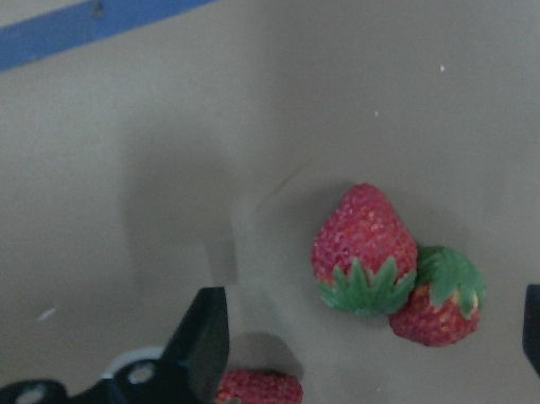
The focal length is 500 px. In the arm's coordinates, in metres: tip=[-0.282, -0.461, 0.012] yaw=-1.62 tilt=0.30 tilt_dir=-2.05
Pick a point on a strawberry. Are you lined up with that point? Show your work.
Strawberry: at (365, 251)
Spot straight below the gripper: (375, 299)
Gap right in the picture: about -0.007 m
Gap up in the picture: about 0.023 m
Picture right, in the arm's axes = (cos(yaw), sin(yaw)) = (cos(-1.62), sin(-1.62)) = (-0.049, -0.999)
Picture up, in the arm's axes = (-sin(yaw), cos(yaw)) = (0.999, -0.049)
Move = gap right * picture right + gap up * picture up = -0.007 * (-0.049, -0.999) + 0.023 * (0.999, -0.049) = (0.023, 0.006) m
Target = tip + move = (-0.282, -0.461) + (0.023, 0.006) = (-0.259, -0.455) m
Length of the move = sqrt(0.023^2 + 0.006^2) = 0.024 m
Lined up (within 0.02 m)? 0.024 >= 0.02, so no
